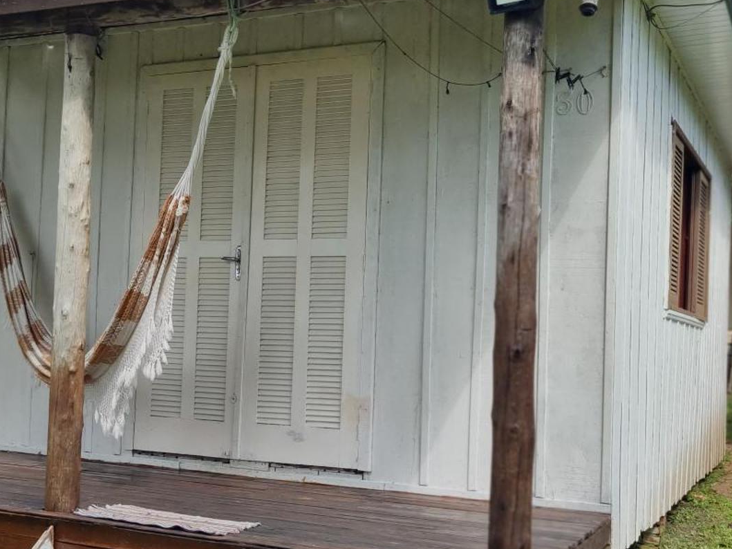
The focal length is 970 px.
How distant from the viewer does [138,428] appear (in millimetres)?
4640

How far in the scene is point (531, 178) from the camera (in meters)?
2.92

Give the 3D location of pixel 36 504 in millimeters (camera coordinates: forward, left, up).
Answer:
(3602, 1270, -885)

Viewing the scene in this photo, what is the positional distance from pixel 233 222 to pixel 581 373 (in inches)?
68.6

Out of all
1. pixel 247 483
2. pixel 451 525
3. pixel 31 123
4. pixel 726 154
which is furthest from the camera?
pixel 726 154

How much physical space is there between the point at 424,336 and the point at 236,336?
3.03 feet

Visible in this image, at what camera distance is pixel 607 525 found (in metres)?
3.72

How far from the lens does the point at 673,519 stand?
545cm

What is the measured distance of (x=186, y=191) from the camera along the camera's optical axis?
3.63 metres

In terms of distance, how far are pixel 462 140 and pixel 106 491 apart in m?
2.10

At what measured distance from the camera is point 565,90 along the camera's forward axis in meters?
4.04

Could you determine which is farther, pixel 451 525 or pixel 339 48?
pixel 339 48

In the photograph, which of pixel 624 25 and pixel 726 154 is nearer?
pixel 624 25

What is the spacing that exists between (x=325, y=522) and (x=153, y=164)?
2.17 meters

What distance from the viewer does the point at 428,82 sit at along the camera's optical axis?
4.27m

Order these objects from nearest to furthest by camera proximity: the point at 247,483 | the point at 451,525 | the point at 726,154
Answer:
the point at 451,525, the point at 247,483, the point at 726,154

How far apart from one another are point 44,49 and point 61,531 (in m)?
2.84

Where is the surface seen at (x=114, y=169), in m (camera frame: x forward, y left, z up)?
(4.86, 1.28, 0.53)

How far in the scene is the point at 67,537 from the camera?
133 inches

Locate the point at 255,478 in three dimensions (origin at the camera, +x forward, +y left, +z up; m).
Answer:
(4.34, 0.50, -0.93)

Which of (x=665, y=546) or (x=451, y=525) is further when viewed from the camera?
(x=665, y=546)

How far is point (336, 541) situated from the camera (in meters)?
3.12

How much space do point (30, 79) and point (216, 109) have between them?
1.22 meters
